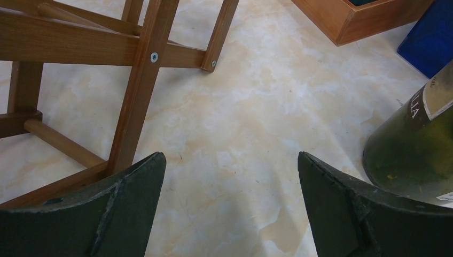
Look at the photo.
Distance, please: fingertips to the dark green wine bottle at <408, 152>. (Unit: centimeters) A rough figure will do. Digits only.
12
